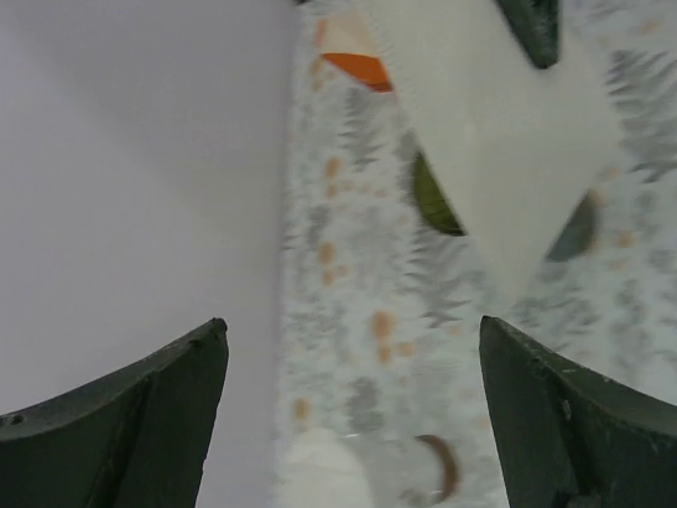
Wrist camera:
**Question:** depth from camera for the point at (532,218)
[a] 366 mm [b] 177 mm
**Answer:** b

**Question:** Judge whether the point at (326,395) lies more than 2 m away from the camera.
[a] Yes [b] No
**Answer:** b

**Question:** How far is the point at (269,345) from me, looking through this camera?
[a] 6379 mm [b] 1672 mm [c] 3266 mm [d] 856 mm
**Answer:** d

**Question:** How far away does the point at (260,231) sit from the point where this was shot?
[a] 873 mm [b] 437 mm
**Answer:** a

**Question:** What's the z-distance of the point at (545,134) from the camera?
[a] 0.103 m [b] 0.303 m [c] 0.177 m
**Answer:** c

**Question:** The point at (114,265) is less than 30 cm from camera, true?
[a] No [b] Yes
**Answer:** a

